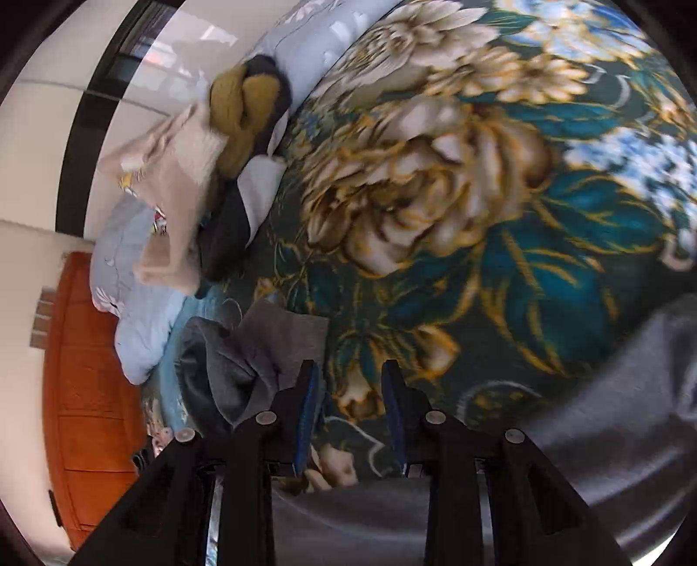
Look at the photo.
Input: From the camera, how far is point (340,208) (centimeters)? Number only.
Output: 23.2
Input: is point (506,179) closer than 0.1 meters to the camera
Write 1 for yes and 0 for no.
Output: 0
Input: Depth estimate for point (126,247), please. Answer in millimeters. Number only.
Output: 752
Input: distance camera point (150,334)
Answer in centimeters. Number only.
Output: 61.3
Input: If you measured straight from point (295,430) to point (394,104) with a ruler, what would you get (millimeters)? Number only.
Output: 274
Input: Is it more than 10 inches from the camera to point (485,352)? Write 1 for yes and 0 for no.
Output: 0
